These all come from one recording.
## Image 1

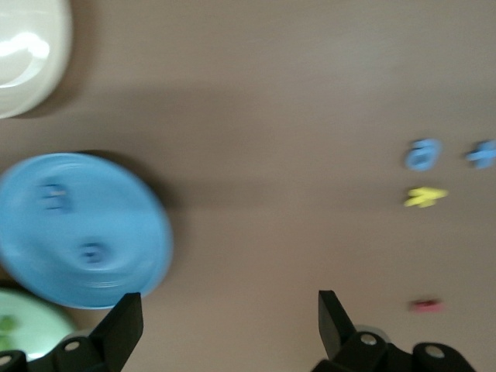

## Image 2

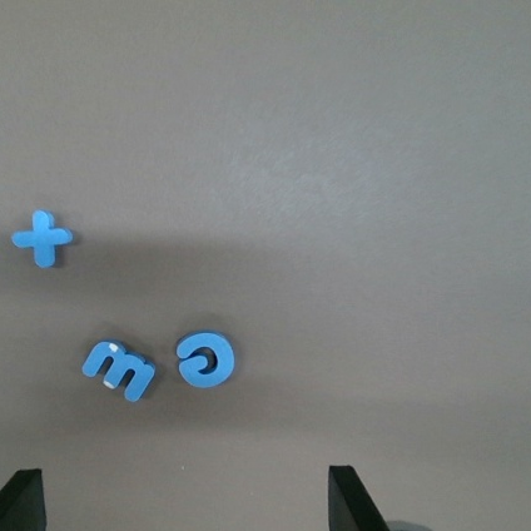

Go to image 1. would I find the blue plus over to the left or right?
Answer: Right
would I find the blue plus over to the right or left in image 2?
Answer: Left
